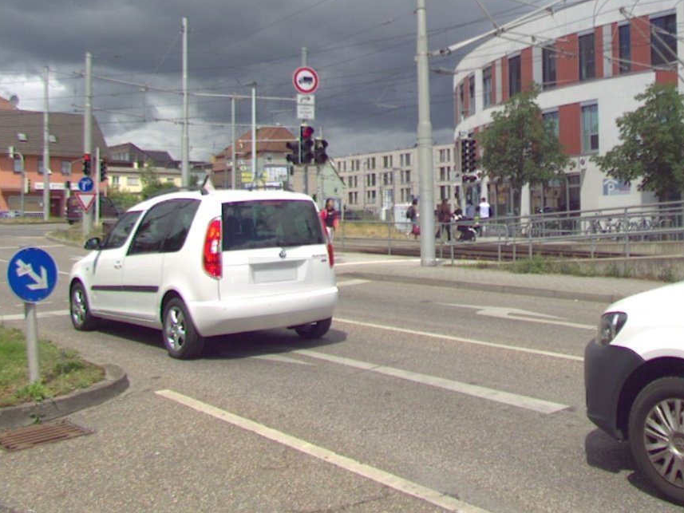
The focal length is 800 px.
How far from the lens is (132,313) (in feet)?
28.2

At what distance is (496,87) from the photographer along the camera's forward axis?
2013 inches

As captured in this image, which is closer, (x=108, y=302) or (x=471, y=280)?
(x=108, y=302)

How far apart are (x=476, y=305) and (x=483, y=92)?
145ft

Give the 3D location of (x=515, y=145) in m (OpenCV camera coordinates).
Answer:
(9.15, -5.64, 40.91)

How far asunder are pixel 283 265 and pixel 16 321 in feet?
19.6

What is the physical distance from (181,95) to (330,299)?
35.2 meters

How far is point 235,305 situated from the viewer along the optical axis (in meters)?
7.68

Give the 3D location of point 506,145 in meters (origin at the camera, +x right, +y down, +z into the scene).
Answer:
(8.77, -5.71, 41.49)

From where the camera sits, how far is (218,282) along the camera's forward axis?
7.79m

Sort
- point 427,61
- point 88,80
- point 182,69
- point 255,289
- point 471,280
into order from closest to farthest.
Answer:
point 255,289
point 471,280
point 427,61
point 88,80
point 182,69

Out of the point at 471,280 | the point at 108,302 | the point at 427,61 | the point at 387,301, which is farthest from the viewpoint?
the point at 427,61

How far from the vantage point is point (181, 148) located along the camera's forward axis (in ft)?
136

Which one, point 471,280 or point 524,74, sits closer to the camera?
point 471,280

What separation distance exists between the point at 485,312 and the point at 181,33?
34.1 metres

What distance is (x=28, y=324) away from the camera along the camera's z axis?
39.5 ft

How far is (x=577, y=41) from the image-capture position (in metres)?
43.2

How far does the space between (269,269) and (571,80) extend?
39.8 metres

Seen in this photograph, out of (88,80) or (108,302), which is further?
(88,80)

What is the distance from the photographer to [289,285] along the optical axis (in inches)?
314

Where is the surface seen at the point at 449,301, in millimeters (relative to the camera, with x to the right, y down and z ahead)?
(1700, 697, 12462)

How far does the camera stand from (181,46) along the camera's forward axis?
41465 mm

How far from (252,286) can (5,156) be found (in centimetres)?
7908
